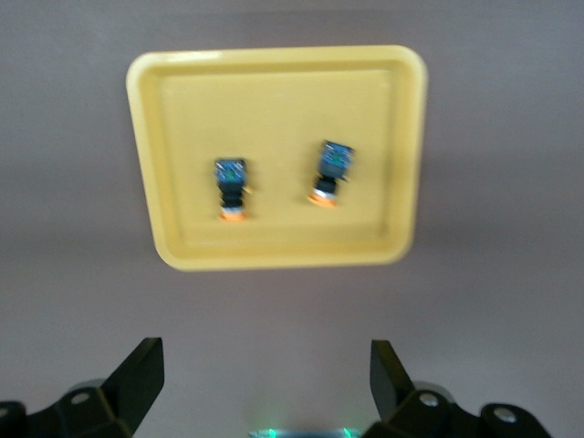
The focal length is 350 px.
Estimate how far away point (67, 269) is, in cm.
49.9
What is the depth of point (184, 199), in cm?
47.0
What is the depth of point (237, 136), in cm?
44.4
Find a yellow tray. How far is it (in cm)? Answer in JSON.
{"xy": [274, 109], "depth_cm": 43.4}
